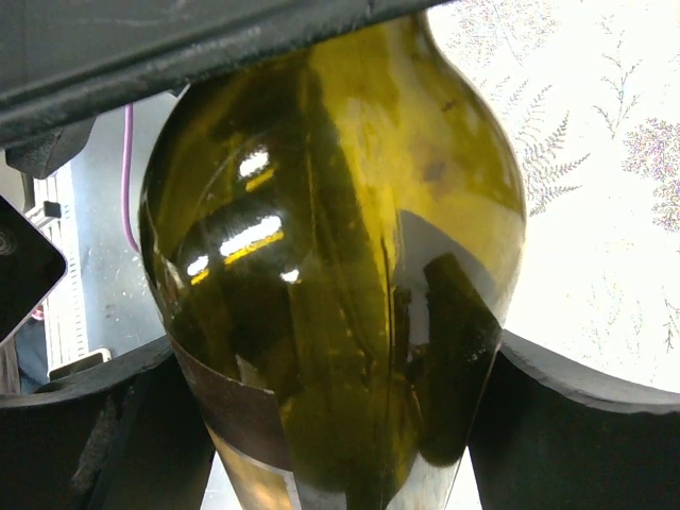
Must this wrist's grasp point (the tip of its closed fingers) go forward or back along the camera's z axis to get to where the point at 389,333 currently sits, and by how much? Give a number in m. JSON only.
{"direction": "back", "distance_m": 0.088}

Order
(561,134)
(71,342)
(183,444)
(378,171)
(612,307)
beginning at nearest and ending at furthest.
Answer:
1. (183,444)
2. (378,171)
3. (612,307)
4. (561,134)
5. (71,342)

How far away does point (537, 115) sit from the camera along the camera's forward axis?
37.1 cm

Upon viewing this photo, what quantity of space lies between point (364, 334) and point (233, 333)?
0.065 feet

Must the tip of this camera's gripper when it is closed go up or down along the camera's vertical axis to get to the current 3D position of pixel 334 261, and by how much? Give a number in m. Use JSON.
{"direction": "up", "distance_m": 0.019}

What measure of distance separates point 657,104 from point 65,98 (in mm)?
413

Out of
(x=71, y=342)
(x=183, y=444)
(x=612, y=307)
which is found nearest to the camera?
(x=183, y=444)

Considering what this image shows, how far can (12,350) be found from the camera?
2.808ft

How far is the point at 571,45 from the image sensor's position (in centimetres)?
36.2

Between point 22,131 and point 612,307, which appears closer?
point 22,131

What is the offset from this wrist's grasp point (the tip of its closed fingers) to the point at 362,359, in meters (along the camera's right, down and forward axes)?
(0.005, -0.005, -0.088)

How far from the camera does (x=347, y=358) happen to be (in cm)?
6.1

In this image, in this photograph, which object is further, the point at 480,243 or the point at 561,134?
the point at 561,134

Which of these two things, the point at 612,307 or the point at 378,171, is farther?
the point at 612,307

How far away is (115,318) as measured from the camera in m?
0.641

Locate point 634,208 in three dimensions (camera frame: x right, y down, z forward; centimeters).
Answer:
(23.4, -4.1, 33.1)

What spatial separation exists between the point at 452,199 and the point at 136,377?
66mm

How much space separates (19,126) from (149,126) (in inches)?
25.67

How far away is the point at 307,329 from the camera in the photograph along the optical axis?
6.0 centimetres

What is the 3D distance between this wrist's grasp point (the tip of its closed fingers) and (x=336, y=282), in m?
0.092

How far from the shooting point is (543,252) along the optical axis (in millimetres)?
361

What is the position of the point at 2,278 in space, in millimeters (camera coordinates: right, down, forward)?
(-104, 6, 125)

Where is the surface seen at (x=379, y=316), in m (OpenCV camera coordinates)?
(0.005, 0.008, 0.061)

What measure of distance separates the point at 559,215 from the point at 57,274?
0.360 meters

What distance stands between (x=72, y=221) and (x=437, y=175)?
823 millimetres

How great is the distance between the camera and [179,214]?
63 mm

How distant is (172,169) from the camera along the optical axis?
2.50 inches
